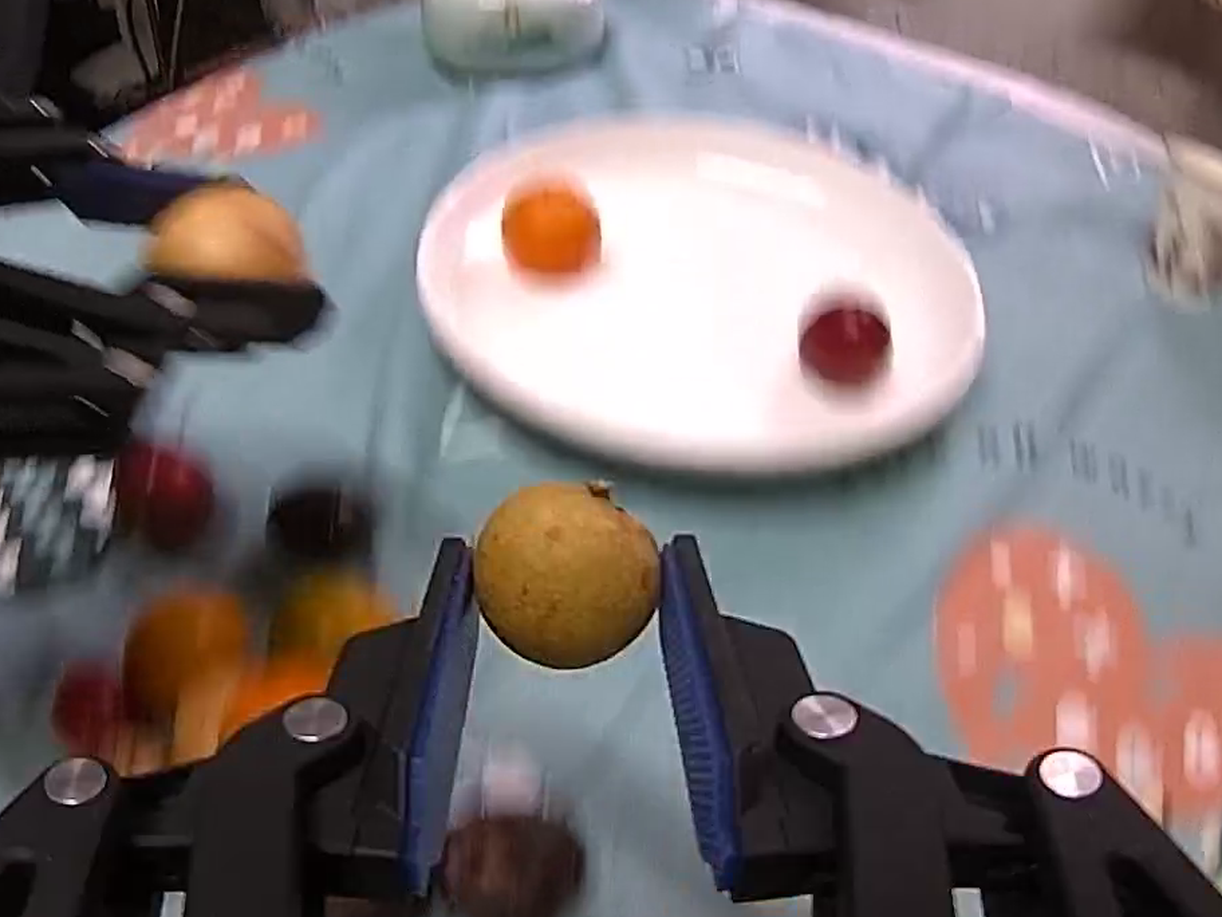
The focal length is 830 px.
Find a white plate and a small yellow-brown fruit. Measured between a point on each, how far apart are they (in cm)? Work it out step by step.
White plate: pixel (667, 353), depth ≈ 35.1 cm
Small yellow-brown fruit: pixel (564, 570), depth ≈ 10.4 cm
Difference in the image plane ≈ 5.0 cm
Depth difference = 35.1 − 10.4 = 24.7 cm
Straight-line distance = √(difference in the image plane² + depth difference²) = √(5.0² + 24.7²) = 25.2 cm
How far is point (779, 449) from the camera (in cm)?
26.9
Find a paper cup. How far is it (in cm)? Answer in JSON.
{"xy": [1211, 201], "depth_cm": 35.5}
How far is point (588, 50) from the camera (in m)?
0.58
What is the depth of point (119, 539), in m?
0.27
